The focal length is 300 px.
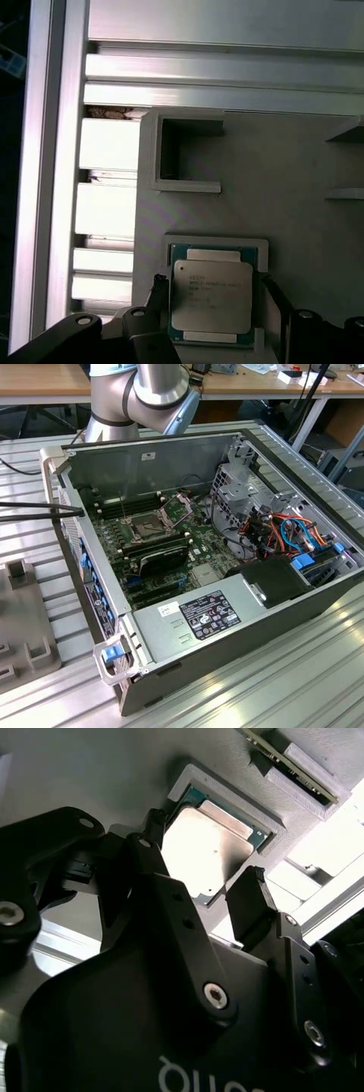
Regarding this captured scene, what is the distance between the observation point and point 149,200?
0.575 feet

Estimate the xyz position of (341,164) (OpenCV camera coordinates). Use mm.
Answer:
(91, -10, 166)

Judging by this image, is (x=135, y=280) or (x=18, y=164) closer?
(x=135, y=280)

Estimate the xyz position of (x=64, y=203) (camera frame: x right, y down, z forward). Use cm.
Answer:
(-7.1, 1.3, 18.7)

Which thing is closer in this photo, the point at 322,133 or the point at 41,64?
the point at 322,133

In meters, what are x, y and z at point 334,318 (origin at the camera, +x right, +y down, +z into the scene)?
(0.087, 0.078, 0.164)

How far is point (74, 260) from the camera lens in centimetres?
18.6

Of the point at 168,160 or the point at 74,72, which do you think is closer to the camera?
the point at 168,160

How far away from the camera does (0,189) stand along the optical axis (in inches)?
41.89

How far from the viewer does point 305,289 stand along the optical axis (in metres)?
0.166

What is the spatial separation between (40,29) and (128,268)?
15.7 centimetres

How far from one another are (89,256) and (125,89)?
10.4 centimetres

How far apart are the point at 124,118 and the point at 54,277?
10.6 cm

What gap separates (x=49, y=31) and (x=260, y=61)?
0.131m

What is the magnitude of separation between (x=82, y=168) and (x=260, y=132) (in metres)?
0.109

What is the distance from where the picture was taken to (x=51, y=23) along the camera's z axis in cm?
19.1

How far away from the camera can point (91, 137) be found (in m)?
0.187

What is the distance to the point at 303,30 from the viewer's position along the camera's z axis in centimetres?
17.7

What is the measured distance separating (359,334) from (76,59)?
199mm

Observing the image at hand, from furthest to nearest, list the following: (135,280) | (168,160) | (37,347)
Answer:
(135,280) → (168,160) → (37,347)

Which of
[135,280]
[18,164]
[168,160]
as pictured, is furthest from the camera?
[18,164]

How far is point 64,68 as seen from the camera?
19.0 centimetres

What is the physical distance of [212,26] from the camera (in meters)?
0.182
